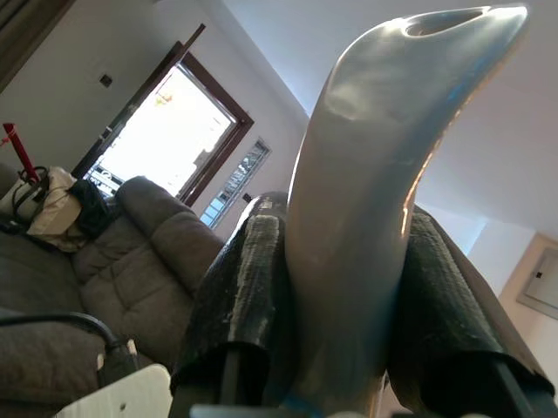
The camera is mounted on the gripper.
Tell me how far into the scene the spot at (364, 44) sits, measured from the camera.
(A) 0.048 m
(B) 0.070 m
B
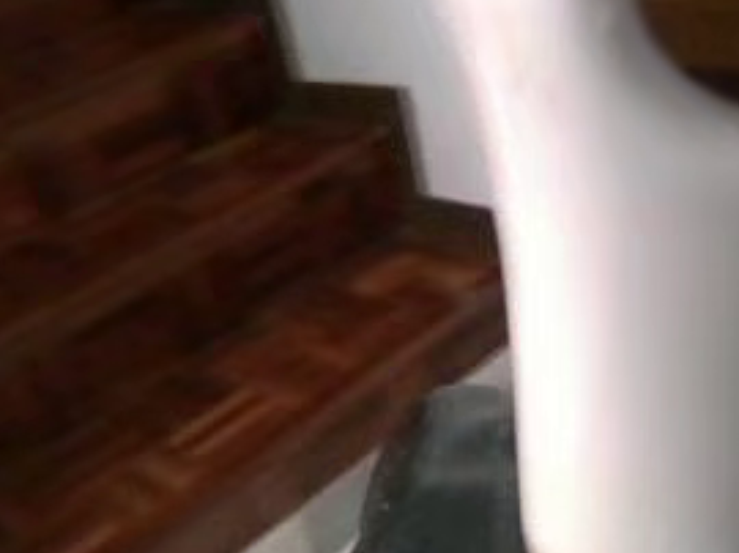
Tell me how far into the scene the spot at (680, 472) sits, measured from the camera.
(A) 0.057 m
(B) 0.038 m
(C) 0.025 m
A
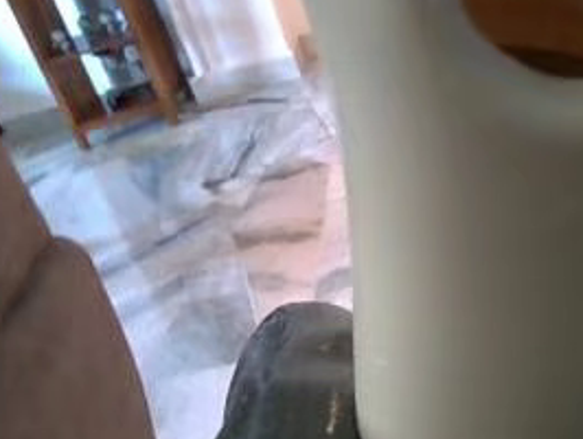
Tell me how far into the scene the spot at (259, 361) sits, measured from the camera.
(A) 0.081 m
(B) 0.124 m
A
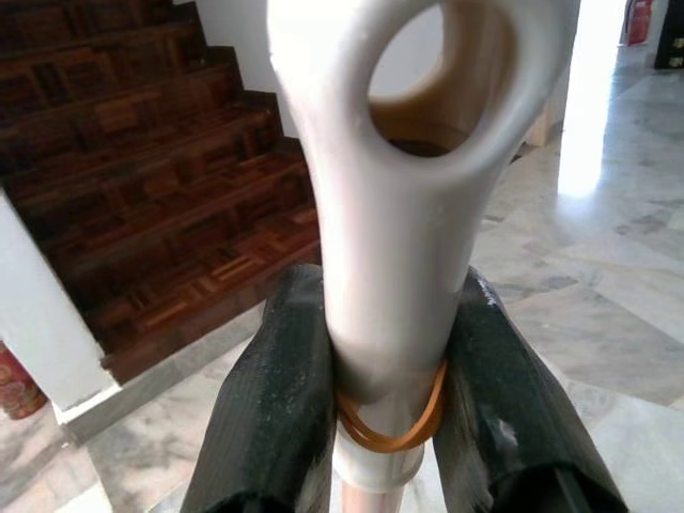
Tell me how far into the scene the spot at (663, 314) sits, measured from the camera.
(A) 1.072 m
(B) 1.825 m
A
